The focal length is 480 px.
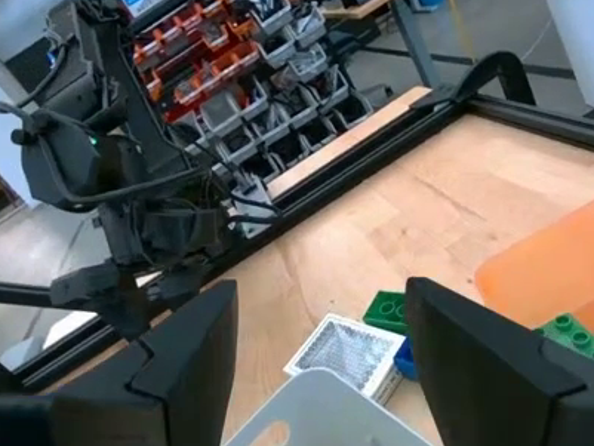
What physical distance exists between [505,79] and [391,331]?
414 millimetres

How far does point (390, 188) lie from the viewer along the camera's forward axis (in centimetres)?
58.4

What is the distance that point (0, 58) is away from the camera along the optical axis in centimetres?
441.8

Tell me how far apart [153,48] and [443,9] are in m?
2.717

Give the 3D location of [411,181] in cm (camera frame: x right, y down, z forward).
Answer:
(13.4, -4.9, 57.2)

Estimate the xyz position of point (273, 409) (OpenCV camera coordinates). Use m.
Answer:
(-0.015, 0.114, 0.294)

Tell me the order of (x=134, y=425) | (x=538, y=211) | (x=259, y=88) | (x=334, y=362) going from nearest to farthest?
1. (x=134, y=425)
2. (x=334, y=362)
3. (x=538, y=211)
4. (x=259, y=88)

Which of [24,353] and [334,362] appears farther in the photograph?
[24,353]

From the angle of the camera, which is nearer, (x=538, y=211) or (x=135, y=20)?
(x=538, y=211)

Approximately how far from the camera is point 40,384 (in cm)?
64.2

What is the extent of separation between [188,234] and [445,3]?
398.7 cm

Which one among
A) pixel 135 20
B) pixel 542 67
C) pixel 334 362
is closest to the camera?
pixel 334 362

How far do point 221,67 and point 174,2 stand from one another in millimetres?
332

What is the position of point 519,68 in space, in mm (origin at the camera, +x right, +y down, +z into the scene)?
(285, -199, 624)

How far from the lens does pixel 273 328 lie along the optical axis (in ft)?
1.598

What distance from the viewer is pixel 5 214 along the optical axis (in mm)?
4704

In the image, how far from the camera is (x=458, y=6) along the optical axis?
395.3 cm

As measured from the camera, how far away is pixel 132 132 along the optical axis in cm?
49.7

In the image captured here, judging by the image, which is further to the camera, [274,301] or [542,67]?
[542,67]

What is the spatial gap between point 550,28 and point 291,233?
107.84 inches

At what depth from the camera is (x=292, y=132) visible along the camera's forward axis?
7.364ft

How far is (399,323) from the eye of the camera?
14.56 inches

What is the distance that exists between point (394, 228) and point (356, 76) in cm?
355.8
